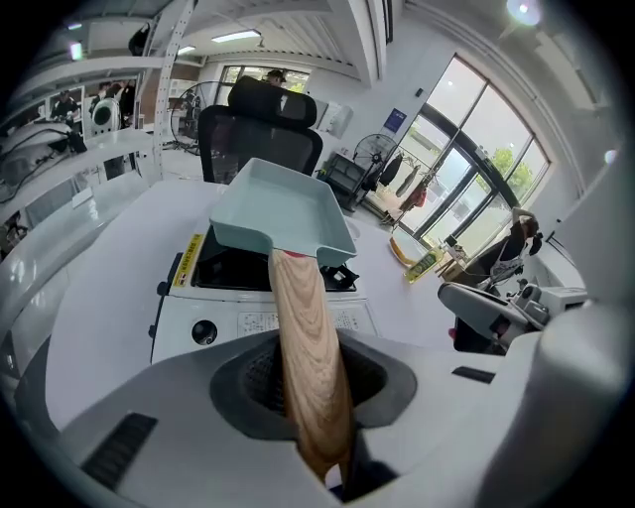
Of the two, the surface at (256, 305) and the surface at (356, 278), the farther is the surface at (356, 278).
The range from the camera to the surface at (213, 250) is 6.3 inches.
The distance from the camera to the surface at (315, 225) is 7.5 inches.
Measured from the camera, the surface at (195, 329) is 4.0 inches away.
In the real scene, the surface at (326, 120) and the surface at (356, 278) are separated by 136.3 inches, point to point.
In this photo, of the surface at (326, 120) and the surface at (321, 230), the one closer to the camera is the surface at (321, 230).
